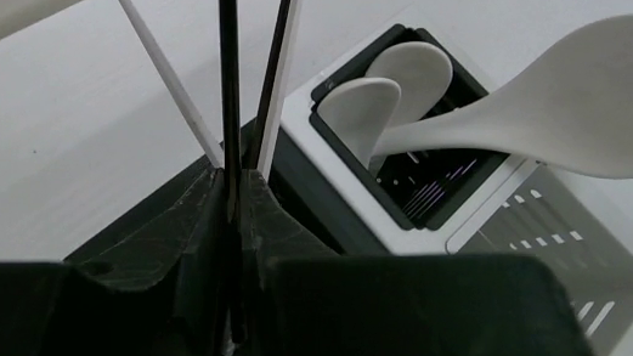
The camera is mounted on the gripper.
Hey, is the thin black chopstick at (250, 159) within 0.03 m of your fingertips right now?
no
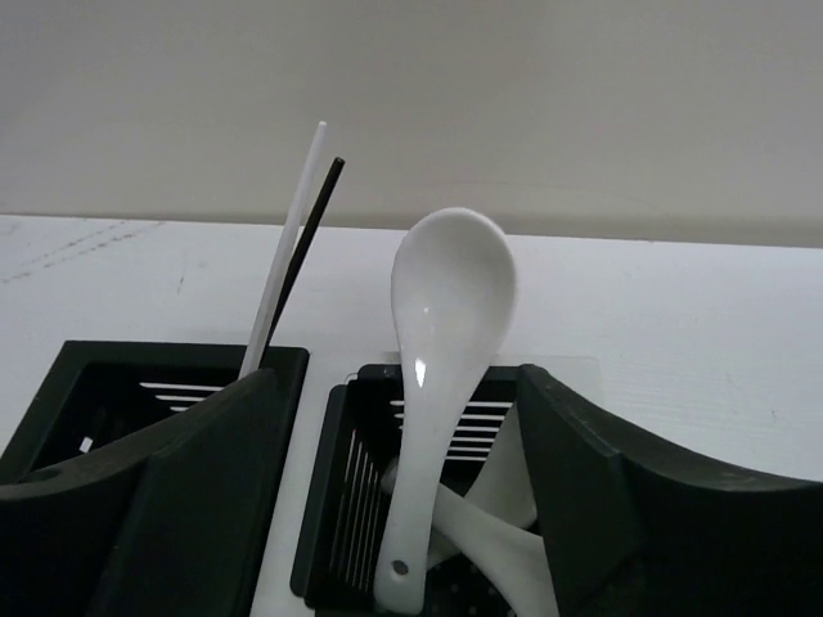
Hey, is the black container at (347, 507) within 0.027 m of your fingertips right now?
no
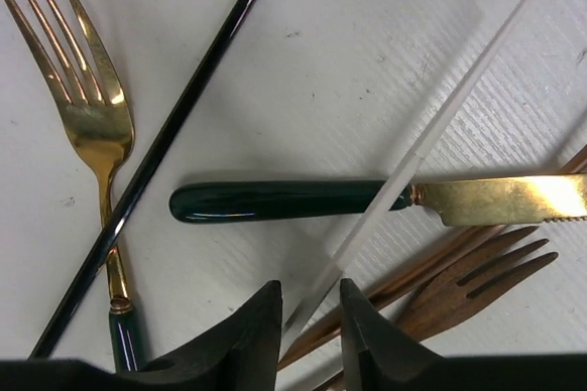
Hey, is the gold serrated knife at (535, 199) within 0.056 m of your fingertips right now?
no
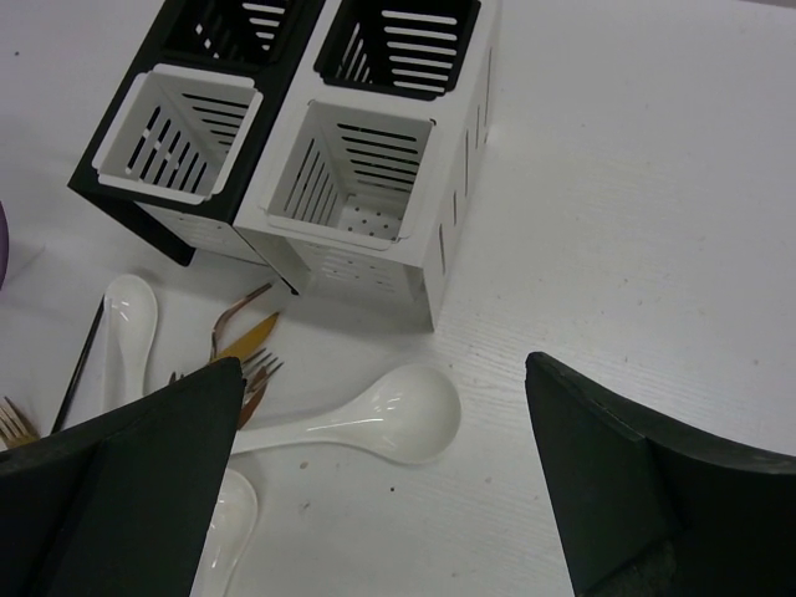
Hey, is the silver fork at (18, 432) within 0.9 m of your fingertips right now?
yes
